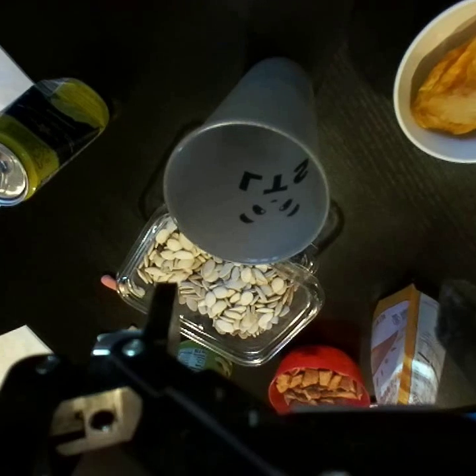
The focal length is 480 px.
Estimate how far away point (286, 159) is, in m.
0.385
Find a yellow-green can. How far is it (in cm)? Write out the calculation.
Pixel: (15, 153)
Edge pixels: (5, 109), (59, 169)
Size in pixels = √((59 - 5)² + (169 - 109)²) = 81 px
Physical size ≈ 6.0 cm
Distance from the camera = focal length × physical size / size in pixels = 480 × 6.0 / 81 = 35.6 cm
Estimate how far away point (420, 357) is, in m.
0.422
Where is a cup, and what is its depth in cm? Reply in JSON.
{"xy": [244, 177], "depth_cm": 37.3}
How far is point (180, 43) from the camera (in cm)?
41.3
